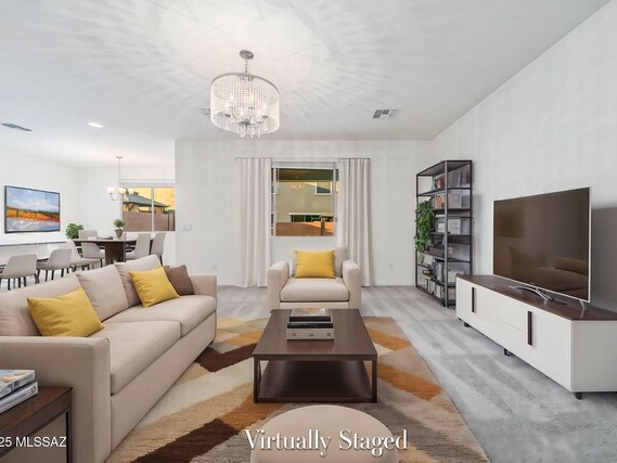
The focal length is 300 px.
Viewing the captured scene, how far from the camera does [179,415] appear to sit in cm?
182

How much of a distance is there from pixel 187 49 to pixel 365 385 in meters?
3.16

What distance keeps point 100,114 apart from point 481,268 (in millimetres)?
5726

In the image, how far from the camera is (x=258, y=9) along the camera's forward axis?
226 centimetres

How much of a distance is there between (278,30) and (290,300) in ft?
8.59

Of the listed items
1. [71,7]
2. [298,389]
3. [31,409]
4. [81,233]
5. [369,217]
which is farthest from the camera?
[81,233]

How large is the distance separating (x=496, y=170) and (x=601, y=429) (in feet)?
8.88

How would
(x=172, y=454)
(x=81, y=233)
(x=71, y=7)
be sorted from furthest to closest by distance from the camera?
(x=81, y=233) > (x=71, y=7) > (x=172, y=454)

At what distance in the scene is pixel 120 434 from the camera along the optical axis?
62.0 inches

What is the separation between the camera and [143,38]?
2.65 metres

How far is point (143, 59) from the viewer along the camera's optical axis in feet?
9.76

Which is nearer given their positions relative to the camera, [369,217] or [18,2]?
[18,2]

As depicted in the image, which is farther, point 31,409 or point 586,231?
point 586,231

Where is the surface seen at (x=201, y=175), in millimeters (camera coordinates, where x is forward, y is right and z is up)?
(5699, -1980, 1047)

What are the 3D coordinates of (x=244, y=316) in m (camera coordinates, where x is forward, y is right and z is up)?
(3.80, -0.79, -1.05)

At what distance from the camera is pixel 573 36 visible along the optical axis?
243 cm

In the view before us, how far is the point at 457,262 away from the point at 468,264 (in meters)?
0.20

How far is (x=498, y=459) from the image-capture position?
1444mm

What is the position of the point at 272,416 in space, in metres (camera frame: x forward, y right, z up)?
(1.76, -0.20, -1.07)

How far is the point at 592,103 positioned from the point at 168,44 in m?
3.52

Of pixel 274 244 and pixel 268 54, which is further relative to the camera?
pixel 274 244

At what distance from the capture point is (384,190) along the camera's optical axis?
561 cm

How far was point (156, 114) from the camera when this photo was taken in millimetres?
4431
